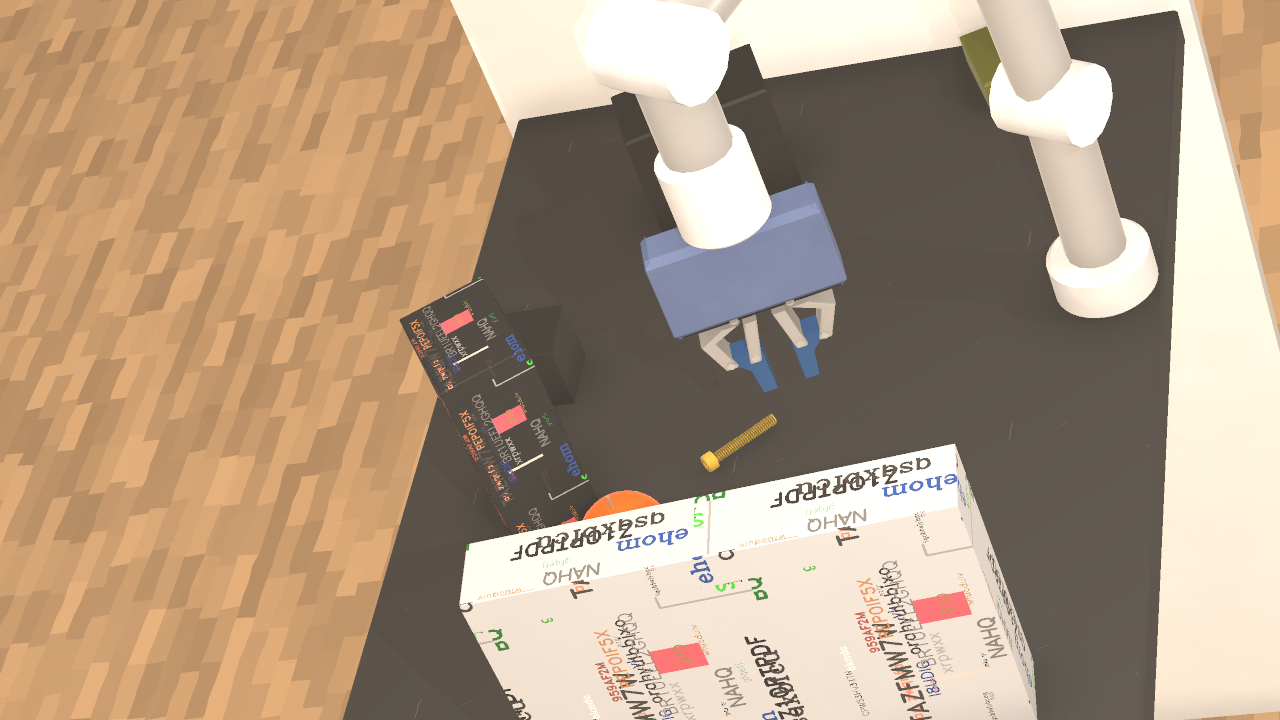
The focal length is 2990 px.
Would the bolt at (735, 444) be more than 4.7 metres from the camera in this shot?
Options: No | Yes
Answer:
No
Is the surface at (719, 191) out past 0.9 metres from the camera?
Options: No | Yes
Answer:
Yes
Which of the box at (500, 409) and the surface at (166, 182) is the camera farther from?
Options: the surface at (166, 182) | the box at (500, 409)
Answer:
the surface at (166, 182)
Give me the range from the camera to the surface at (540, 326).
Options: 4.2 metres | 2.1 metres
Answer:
2.1 metres
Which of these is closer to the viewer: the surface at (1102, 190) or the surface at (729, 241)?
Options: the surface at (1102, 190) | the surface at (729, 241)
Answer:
the surface at (729, 241)
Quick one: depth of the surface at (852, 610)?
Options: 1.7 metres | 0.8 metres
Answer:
1.7 metres
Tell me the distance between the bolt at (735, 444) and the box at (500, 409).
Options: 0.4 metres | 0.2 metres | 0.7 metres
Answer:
0.2 metres
